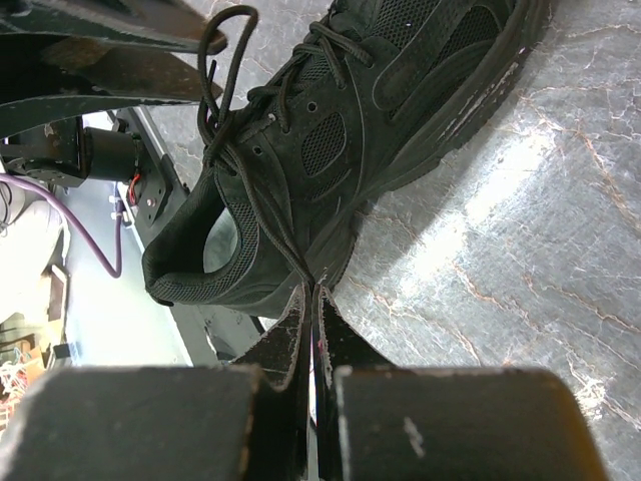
Estimate the camera's range to the spot at pixel (x=318, y=167). Report lengths in centimetres. Round it. Leave out the unit. -> 18
Find the distance between the spot at pixel (x=114, y=318) and the camera. Report lengths in centimetres. Round it. Leave out the unit. -> 59
Pick the farther one: the spot at pixel (x=153, y=174) or the spot at pixel (x=33, y=69). -> spot at pixel (x=153, y=174)
Camera-to-spot at pixel (x=569, y=273) range in centimetres? Round it. Leave out the unit. -> 18
Looking at this photo, what's the depth of the spot at pixel (x=39, y=142) in centimetres? Round it. Leave out the unit. -> 40
